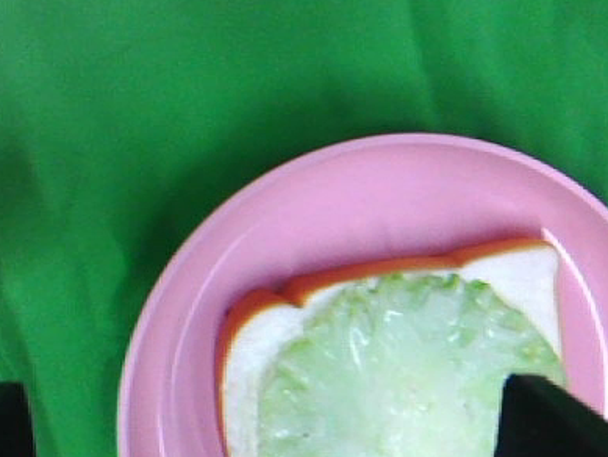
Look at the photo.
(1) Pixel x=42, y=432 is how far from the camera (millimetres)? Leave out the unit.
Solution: 286
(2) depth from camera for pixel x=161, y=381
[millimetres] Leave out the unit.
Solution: 280
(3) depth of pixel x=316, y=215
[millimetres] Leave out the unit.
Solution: 288
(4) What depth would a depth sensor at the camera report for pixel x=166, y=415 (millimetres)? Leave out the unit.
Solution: 283
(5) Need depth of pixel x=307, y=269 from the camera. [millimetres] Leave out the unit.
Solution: 294
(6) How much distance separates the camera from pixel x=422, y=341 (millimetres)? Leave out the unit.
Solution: 280
